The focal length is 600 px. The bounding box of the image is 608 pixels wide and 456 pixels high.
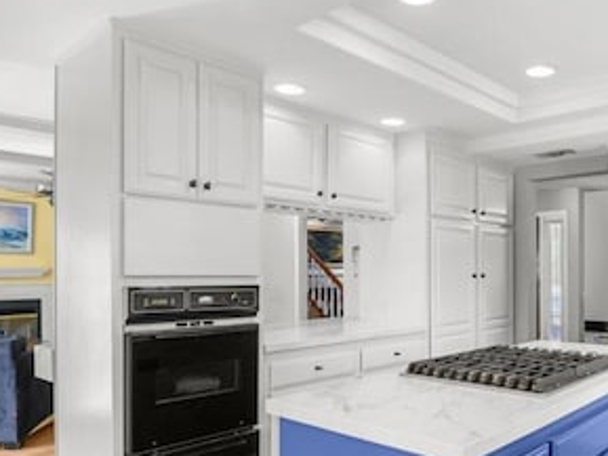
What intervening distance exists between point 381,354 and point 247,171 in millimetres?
1305

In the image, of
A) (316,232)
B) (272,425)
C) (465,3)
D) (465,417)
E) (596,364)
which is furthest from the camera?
(316,232)

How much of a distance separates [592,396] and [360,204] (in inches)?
93.5

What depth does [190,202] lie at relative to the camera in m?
2.78

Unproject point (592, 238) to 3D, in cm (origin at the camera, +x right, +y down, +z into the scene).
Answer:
(175, 6, 343)

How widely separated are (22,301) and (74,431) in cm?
569

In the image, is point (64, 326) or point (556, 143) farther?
point (556, 143)

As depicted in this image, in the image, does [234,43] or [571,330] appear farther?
[571,330]

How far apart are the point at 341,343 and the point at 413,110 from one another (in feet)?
4.69

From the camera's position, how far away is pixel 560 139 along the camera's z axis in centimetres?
383

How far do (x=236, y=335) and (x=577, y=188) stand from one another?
9.93 feet

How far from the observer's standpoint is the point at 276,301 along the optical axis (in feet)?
11.8

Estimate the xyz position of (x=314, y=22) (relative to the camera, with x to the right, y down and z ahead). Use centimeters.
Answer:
(7, -84, 262)

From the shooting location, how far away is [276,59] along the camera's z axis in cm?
290

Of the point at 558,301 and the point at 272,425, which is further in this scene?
the point at 558,301

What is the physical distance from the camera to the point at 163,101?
107 inches

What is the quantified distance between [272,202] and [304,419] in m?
2.03

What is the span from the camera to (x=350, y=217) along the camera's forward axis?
12.9 ft

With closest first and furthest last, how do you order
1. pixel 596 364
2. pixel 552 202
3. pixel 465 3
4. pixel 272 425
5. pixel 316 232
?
1. pixel 596 364
2. pixel 465 3
3. pixel 272 425
4. pixel 316 232
5. pixel 552 202

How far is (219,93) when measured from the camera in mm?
2907

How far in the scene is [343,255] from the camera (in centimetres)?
399

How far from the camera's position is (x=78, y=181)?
9.37ft

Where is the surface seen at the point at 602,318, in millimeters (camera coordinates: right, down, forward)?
(1798, 540, 3346)
